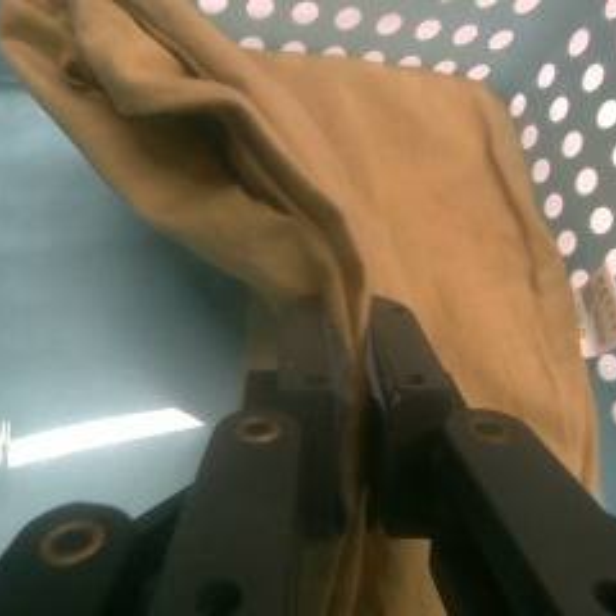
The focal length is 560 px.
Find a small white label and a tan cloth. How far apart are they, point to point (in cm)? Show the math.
Small white label: pixel (601, 316), depth ≈ 18.0 cm
Tan cloth: pixel (360, 165), depth ≈ 18.9 cm
Gap in the image plane ≈ 9.3 cm
Depth gap = 18.9 - 18.0 = 0.9 cm
Straight-line distance = sqrt(gap in the image plane^2 + depth gap^2) = sqrt(9.3^2 + 0.9^2) = 9.3 cm
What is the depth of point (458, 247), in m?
0.194
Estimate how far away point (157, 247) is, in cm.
17.6
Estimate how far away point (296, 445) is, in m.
0.067
